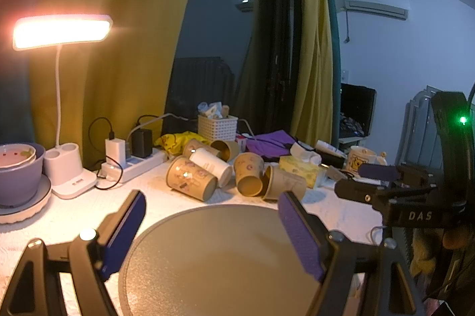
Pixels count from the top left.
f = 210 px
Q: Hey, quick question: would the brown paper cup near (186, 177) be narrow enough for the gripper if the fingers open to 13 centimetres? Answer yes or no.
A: yes
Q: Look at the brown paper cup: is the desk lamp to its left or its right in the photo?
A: left
